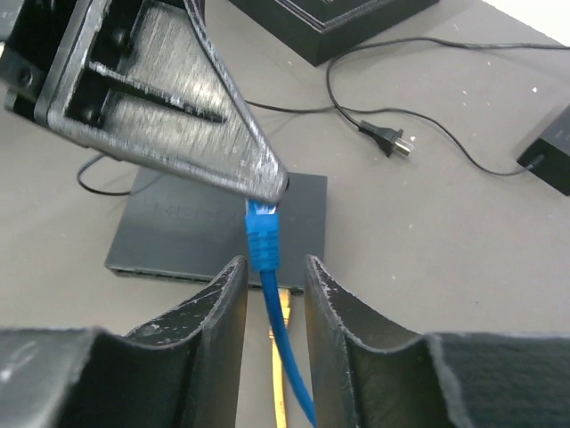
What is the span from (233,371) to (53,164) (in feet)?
1.008

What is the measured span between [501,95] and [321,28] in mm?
224

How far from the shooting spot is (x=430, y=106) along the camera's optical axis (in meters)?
0.385

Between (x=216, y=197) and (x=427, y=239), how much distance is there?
182 mm

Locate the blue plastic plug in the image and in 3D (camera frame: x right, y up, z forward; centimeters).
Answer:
(263, 235), at (-0.8, -0.7, 13.3)

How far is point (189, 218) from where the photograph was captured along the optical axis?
0.884 feet

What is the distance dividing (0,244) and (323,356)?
0.304m

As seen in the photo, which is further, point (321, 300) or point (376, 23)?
point (376, 23)

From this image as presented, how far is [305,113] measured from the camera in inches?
14.51

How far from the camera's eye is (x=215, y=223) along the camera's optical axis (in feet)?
0.881

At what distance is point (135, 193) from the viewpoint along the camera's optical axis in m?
0.278

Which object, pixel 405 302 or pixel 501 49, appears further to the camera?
pixel 501 49

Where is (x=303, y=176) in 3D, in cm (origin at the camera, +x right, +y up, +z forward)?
(1.5, 3.4, 29.4)

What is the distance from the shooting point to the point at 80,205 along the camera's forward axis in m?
0.299

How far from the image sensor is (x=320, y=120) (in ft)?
1.196

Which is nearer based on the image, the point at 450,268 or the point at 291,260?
the point at 291,260

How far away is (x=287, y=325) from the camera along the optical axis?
0.835ft

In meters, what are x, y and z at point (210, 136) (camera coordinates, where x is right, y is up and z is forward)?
(-0.028, 0.030, 0.130)
